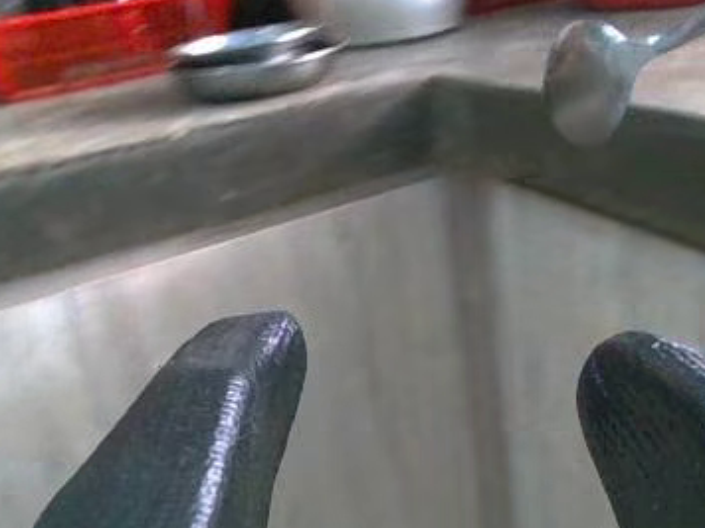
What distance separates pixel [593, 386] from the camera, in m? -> Around 0.102 m
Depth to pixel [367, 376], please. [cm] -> Around 73.6 cm
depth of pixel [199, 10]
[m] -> Around 0.909 m
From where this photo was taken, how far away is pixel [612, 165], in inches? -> Around 19.9 in
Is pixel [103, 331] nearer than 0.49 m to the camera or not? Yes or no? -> No
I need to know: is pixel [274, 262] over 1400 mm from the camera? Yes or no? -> No
